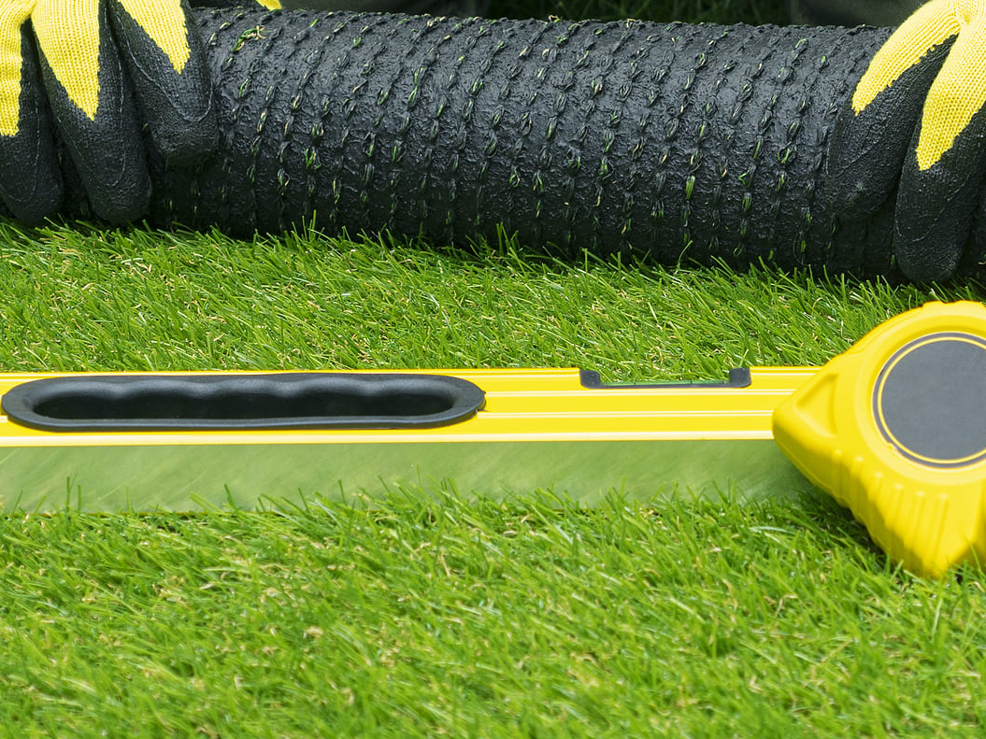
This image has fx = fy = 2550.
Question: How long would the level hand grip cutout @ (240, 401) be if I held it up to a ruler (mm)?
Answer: 132mm

